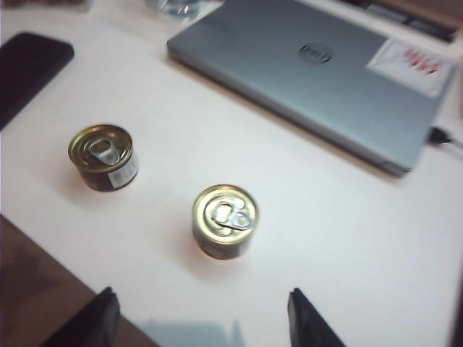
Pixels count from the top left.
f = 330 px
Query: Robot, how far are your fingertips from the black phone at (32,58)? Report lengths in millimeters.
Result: Approx. 419 millimeters
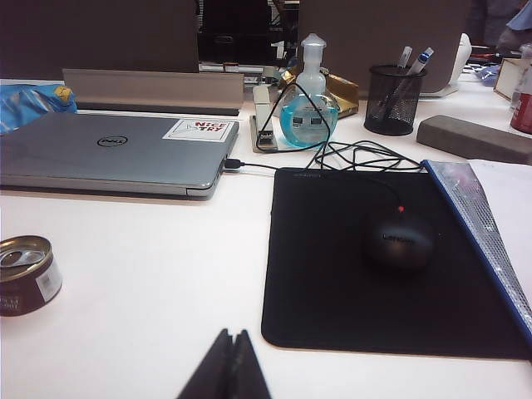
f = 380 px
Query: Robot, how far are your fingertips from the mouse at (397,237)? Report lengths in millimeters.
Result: Approx. 263 millimeters
